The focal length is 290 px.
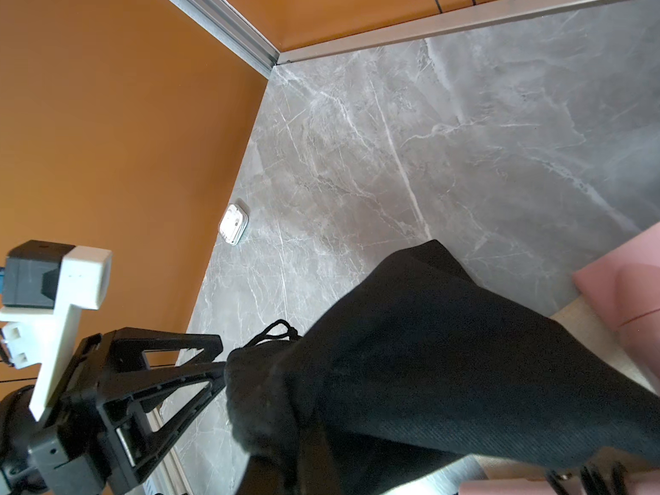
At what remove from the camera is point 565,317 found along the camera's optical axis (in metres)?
0.24

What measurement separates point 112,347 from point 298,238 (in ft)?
0.87

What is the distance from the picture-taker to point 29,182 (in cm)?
35.7

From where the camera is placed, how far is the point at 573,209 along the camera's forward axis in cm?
25.0

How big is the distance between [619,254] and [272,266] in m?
0.36

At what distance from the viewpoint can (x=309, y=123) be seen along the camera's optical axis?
44.2 centimetres

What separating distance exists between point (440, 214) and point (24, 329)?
1.109ft

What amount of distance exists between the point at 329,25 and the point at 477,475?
1.799ft

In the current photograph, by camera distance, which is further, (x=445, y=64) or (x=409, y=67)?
(x=409, y=67)

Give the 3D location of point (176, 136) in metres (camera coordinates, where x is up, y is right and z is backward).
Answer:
(0.192, -0.285, -0.486)

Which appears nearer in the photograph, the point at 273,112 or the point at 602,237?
the point at 602,237

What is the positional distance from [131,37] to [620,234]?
61.5 centimetres

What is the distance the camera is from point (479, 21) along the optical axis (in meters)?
0.32

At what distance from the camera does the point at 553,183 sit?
0.26m

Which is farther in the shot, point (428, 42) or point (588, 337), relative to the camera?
point (428, 42)

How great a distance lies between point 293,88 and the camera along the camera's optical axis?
48.0 cm

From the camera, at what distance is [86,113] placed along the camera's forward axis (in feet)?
1.25

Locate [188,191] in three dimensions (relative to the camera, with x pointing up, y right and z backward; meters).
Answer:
(0.104, -0.285, -0.533)

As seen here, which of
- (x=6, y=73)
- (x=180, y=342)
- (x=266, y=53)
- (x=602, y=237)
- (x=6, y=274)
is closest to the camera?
(x=6, y=274)

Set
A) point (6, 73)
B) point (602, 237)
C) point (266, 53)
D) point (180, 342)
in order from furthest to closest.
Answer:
point (266, 53)
point (6, 73)
point (602, 237)
point (180, 342)

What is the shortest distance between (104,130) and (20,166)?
0.12m

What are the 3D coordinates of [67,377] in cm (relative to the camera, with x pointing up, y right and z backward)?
(-7.9, -17.0, -16.4)

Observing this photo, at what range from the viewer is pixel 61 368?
0.16 meters
